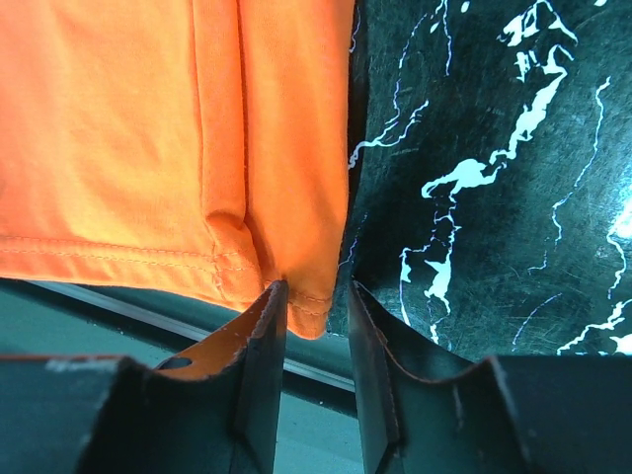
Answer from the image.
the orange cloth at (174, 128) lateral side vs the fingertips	Left
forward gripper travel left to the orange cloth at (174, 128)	3.3 centimeters
